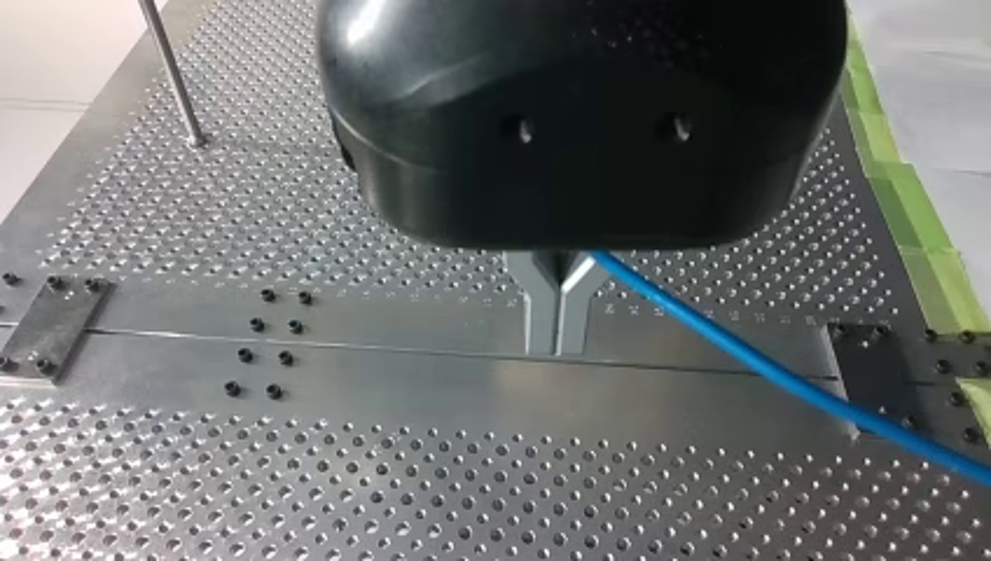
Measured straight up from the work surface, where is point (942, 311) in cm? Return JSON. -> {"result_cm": 0.0}
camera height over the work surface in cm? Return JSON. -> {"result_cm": 44.0}
